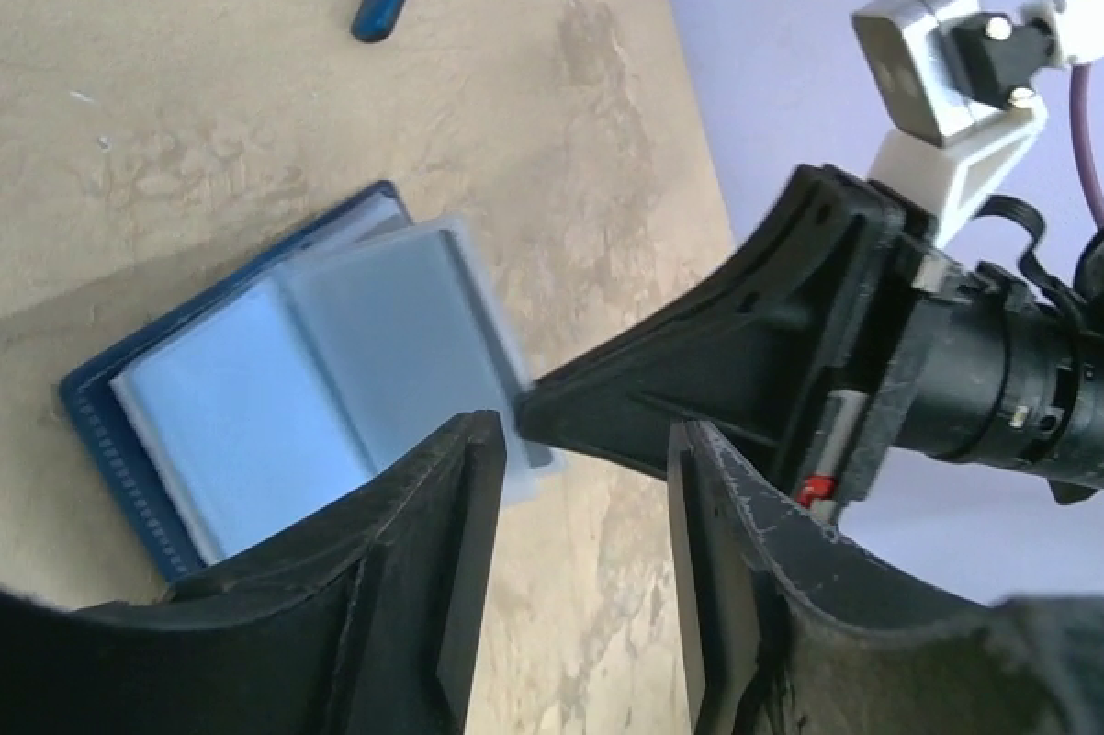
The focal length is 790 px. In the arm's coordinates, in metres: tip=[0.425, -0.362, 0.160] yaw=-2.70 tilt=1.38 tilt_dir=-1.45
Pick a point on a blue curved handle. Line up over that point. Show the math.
Blue curved handle: pixel (371, 2)
Where the gripper would land: (199, 476)
Offset right in the picture ≈ 0.037 m
Offset up in the picture ≈ 0.186 m
Picture right, in the arm's axes = (cos(yaw), sin(yaw)) = (cos(-2.70), sin(-2.70)) = (-0.904, -0.427)
Picture up, in the arm's axes = (-sin(yaw), cos(yaw)) = (0.427, -0.904)
Move = offset right * picture right + offset up * picture up = 0.037 * (-0.904, -0.427) + 0.186 * (0.427, -0.904) = (0.046, -0.184) m
Goal = tip + move = (0.425, -0.362) + (0.046, -0.184) = (0.471, -0.546) m
Distance to move = sqrt(0.046^2 + (-0.184)^2) = 0.190 m
Already lined up (within 0.02 m)? 0.190 >= 0.02, so no
